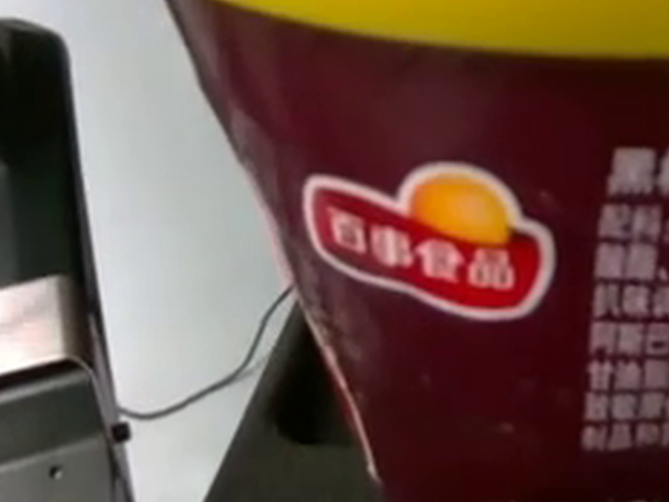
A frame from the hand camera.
is pixel 177,307 closer than 6.1 feet to the camera

yes

From this vantage point, how far off is pixel 7,93? Round it. Tell me briefly.

That's 2 feet.

If I'm looking through this camera, how far away is pixel 194,431? Round it. Tell me briefly.

Depth: 4 feet.

In this picture, how far from the camera is pixel 203,301? Round it. Tell me briefly.

Estimated at 4 feet.

How far away from the viewer does pixel 174,362 sit? Round it. Tell me briefly.

Its depth is about 4 feet.

Which is closest to the camera between pixel 41,183 and pixel 359,486? Tell me briefly.

Pixel 359,486 sits closer.

Estimate how far pixel 359,486 lies from pixel 194,431 in the physical scene. Round it. Tell me briefly.

roughly 4 feet

